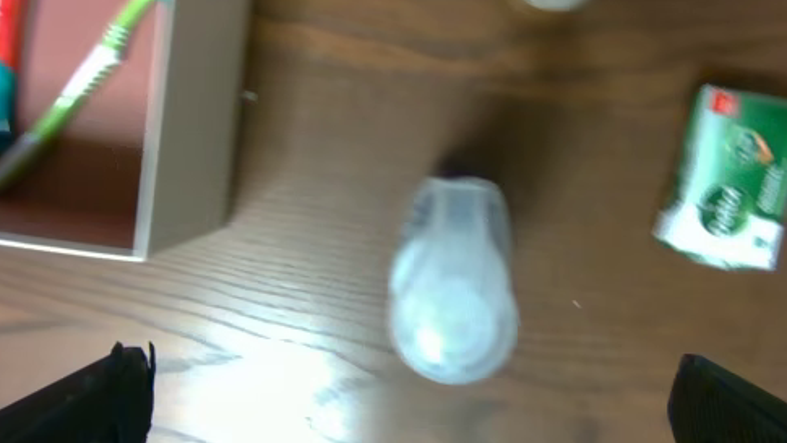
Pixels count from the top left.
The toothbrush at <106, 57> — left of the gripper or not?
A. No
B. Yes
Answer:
B. Yes
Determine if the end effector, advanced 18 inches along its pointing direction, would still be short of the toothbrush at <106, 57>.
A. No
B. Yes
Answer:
A. No
